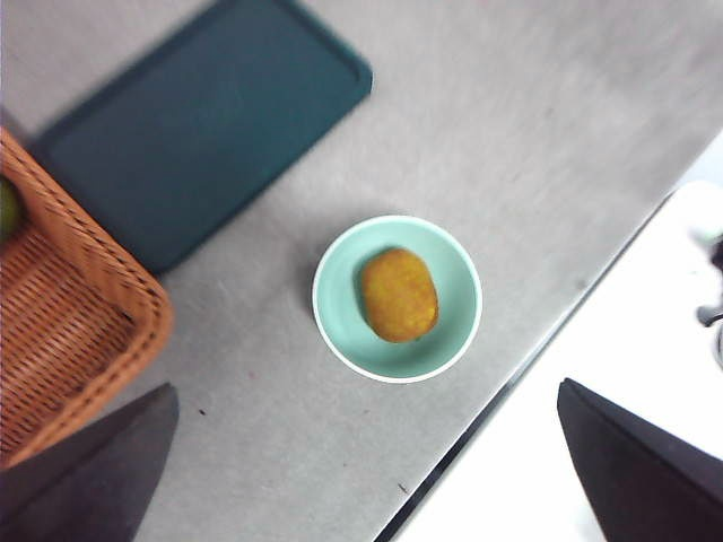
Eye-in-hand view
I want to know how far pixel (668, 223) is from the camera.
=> approximately 45.0 cm
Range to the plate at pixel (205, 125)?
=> approximately 44.2 cm
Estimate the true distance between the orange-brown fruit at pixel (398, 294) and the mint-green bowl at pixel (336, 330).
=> approximately 5.9 cm
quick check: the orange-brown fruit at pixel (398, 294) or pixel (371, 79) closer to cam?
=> the orange-brown fruit at pixel (398, 294)
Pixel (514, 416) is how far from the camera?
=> approximately 39.9 cm
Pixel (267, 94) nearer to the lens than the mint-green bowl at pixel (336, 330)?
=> no
